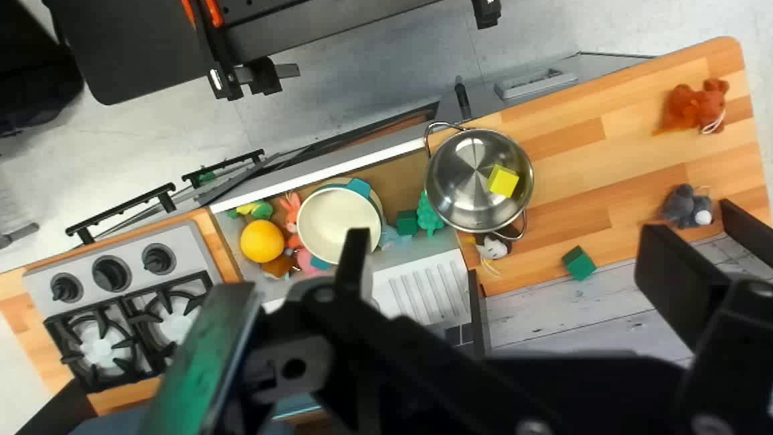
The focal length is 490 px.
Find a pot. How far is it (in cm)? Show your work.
Location: (465, 187)
Edge pixels: (479, 129), (479, 233)
Apparent size = 233 - 129 = 104 px
Physical size ≈ 13.5 cm
Distance from the camera = focal length * physical size / apparent size = 490 * 13.5 / 104 = 63.6 cm
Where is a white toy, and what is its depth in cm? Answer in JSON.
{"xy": [492, 246], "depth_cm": 67.1}
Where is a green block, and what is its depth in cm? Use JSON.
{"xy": [579, 263], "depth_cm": 68.6}
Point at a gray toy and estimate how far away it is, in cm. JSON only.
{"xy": [681, 206], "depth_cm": 64.4}
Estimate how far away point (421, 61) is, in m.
1.224
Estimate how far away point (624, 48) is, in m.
1.191
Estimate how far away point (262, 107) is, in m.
1.272
